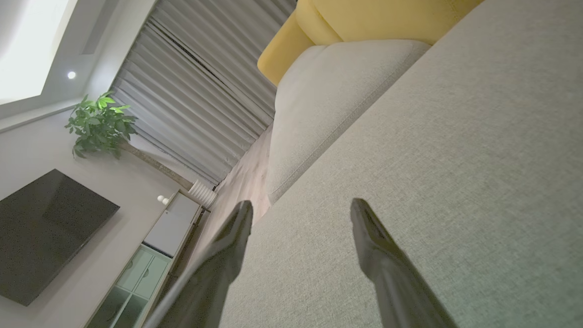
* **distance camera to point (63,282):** 188.8 centimetres.
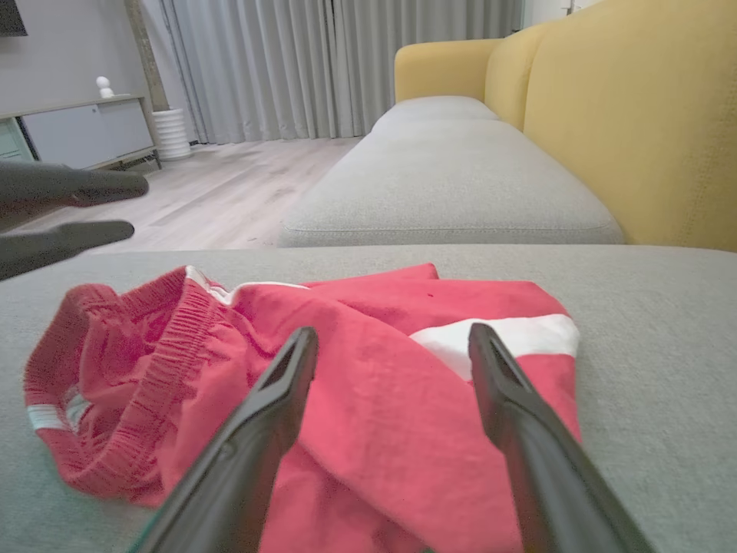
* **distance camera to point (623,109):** 62.8 centimetres.
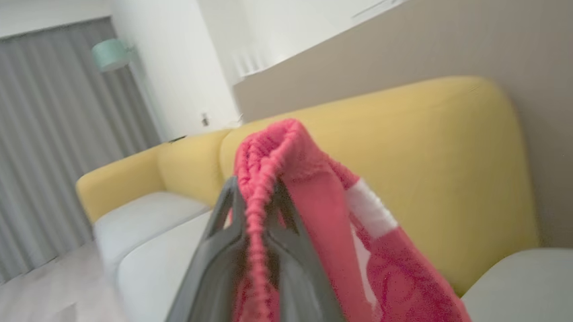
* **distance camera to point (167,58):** 243.5 centimetres.
